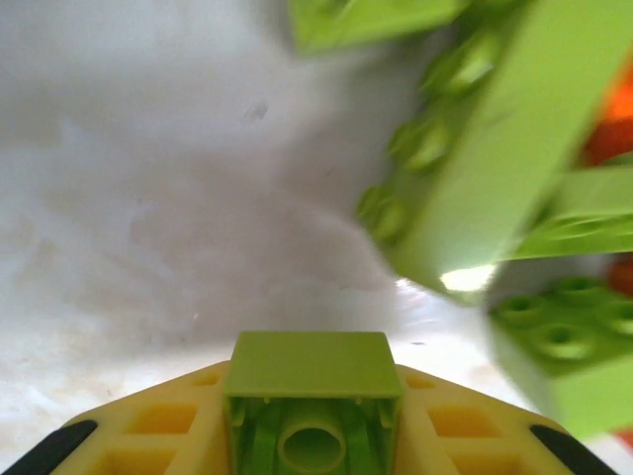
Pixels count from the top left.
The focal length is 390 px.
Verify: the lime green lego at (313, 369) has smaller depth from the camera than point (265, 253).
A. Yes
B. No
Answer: A
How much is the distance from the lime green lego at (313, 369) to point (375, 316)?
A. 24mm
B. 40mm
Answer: B
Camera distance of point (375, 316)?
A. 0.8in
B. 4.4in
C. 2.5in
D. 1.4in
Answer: B
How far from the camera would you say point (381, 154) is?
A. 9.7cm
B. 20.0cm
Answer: A
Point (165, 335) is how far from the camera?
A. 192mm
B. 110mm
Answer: B
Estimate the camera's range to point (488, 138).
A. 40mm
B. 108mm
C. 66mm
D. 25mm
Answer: C
